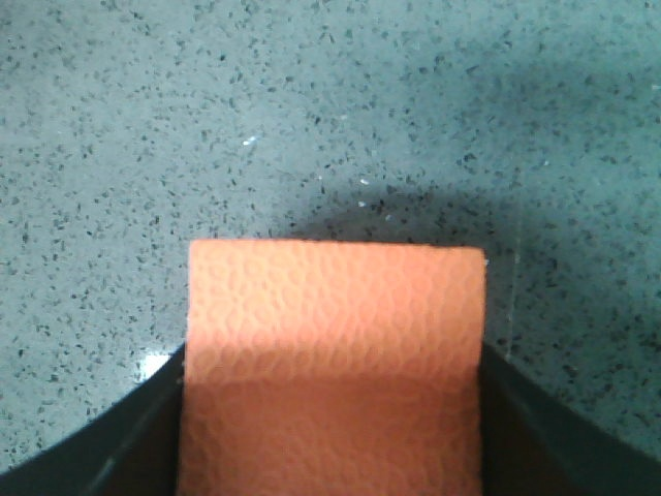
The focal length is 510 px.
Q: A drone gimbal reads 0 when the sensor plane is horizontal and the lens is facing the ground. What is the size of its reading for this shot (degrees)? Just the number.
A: 8
